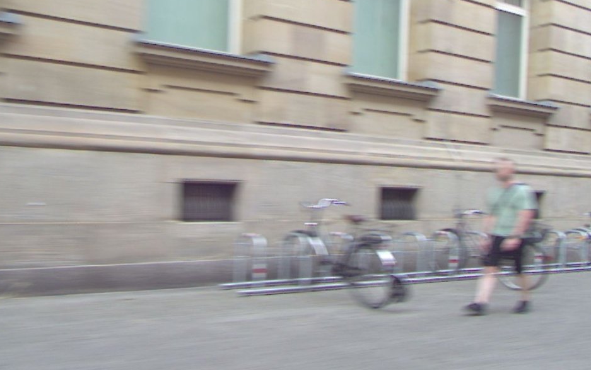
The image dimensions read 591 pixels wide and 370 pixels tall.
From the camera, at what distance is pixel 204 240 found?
7654 mm

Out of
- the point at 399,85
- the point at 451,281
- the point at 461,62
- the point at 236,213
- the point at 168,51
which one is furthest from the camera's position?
the point at 461,62

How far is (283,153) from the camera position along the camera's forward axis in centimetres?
841

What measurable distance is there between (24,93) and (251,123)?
298 cm

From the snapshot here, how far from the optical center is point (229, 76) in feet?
26.8

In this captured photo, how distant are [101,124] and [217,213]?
6.40 feet

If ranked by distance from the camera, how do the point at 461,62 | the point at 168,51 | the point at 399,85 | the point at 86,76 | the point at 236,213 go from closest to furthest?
1. the point at 86,76
2. the point at 168,51
3. the point at 236,213
4. the point at 399,85
5. the point at 461,62

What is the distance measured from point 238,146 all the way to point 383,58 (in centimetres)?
393

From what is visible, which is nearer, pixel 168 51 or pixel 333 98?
pixel 168 51

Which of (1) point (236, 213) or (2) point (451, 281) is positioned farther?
(2) point (451, 281)

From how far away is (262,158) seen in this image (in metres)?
8.17

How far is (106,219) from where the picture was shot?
22.5 ft

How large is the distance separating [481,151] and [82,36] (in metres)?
7.18

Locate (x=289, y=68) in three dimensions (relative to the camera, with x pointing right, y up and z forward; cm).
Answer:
(-11, 157, 879)

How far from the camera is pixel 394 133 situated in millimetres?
10077

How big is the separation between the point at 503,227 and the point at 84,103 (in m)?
4.96

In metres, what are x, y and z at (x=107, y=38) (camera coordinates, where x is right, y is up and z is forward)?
(-2.22, 1.66, 7.15)

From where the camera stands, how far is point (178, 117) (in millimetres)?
7653

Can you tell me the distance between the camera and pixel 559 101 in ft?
42.5

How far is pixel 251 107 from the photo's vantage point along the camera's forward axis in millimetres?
8442

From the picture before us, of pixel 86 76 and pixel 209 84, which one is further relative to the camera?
pixel 209 84

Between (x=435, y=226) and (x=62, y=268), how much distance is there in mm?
5562

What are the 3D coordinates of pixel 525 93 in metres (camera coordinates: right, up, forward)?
(4.42, 1.70, 12.77)
